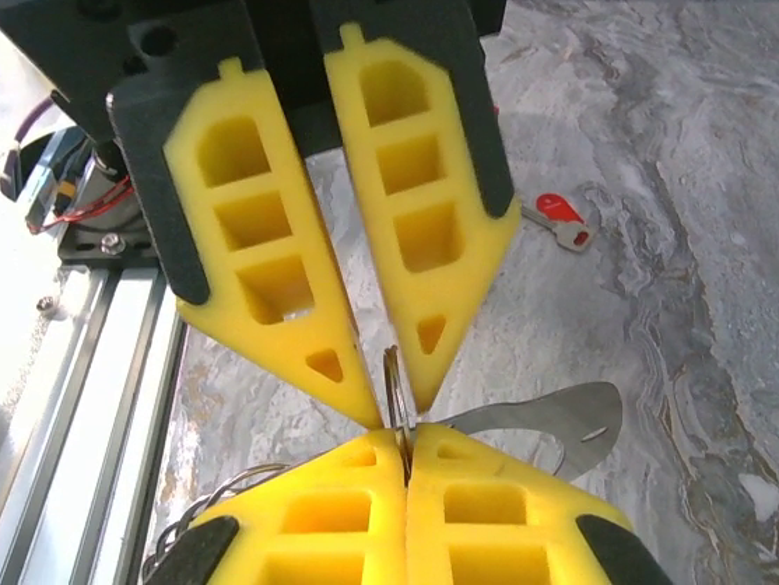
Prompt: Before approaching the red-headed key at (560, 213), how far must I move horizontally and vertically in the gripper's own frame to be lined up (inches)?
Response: 4.4 inches right / 2.7 inches down

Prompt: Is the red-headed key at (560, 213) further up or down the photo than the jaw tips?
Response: up

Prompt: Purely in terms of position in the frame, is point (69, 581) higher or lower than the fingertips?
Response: lower

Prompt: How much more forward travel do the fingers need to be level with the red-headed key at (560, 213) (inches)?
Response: 11.3 inches

